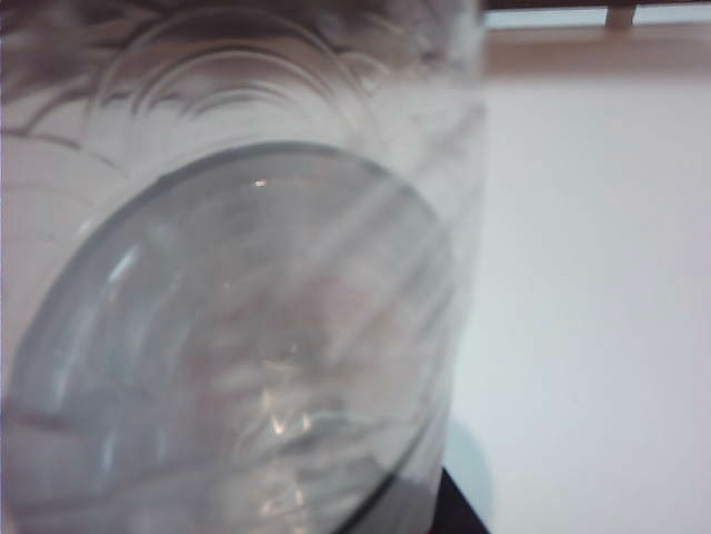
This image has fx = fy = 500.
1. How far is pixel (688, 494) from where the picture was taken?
About 18.7 cm
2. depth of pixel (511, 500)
About 19.3 cm
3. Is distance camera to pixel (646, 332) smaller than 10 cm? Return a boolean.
False
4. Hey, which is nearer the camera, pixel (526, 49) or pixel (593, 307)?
Pixel (593, 307)
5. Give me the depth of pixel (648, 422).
About 20.9 cm
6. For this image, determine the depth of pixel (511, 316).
About 25.5 cm
